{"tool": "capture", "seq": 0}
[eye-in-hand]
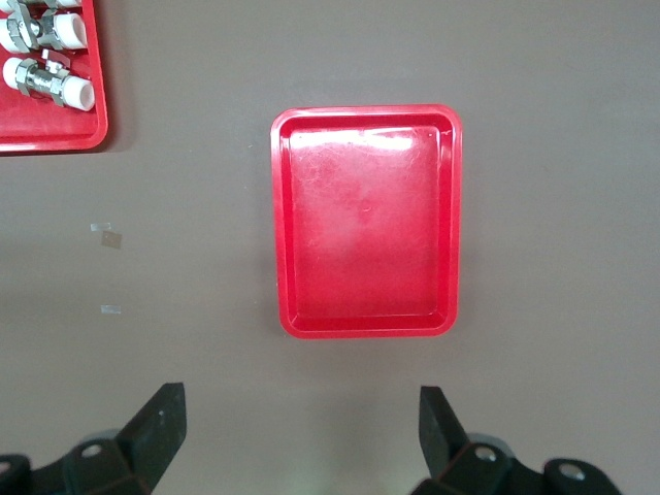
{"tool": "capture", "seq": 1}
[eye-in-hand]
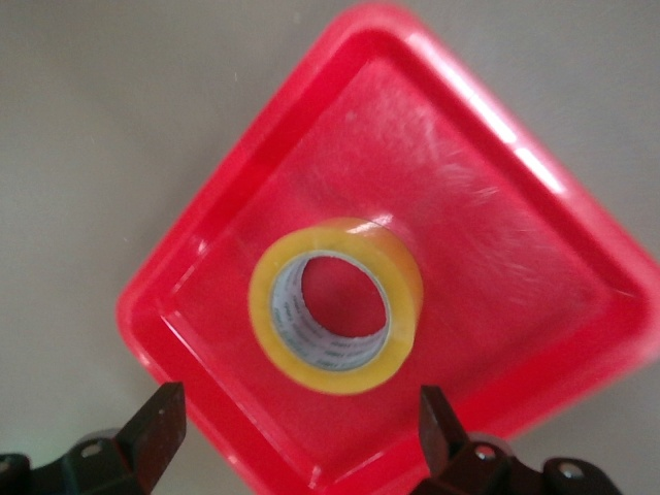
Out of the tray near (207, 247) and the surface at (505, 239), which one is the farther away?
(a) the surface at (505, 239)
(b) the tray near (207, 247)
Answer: b
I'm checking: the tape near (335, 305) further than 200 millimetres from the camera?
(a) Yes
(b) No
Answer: a
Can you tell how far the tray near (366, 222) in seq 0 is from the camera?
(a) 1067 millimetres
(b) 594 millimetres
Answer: b
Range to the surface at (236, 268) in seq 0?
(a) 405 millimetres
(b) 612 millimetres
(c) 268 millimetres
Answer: b
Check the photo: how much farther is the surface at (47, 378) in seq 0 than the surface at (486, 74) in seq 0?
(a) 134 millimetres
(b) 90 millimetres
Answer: b
